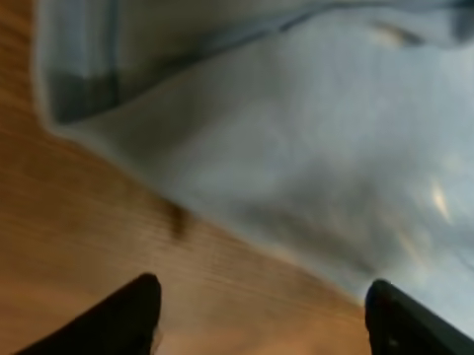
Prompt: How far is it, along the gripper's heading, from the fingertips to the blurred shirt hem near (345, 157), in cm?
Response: About 1.9 cm along the axis.

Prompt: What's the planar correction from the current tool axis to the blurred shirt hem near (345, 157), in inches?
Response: Shift 1.0 in right and 1.4 in up.

